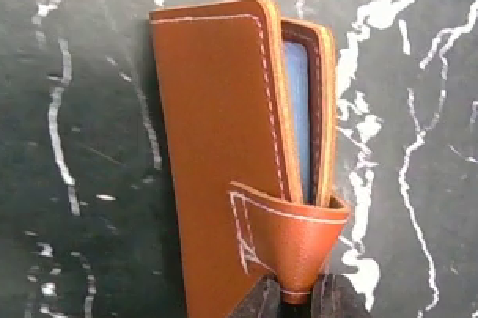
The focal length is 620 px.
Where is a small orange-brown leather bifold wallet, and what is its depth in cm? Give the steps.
Location: (246, 74)
Opposite edges: (237, 1), (273, 274)
Apparent size = √((273 - 237)² + (274 - 1)²) = 275 px
Real size ≈ 6.0 cm
Distance from the camera = focal length × real size / apparent size = 620 × 6.0 / 275 = 13.5 cm
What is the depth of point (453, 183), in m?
0.244
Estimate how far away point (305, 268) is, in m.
0.137
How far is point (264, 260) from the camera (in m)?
0.145
